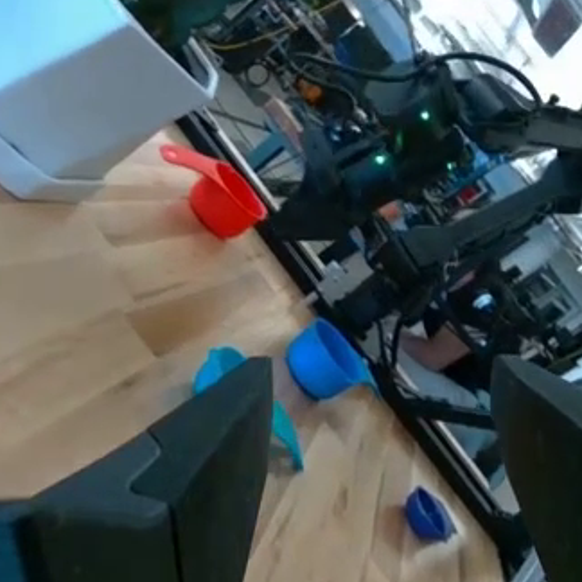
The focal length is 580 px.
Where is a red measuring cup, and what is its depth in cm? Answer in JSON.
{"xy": [227, 203], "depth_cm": 61.7}
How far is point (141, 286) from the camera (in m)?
0.44
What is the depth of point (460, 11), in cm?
453.5
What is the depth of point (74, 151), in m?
0.38
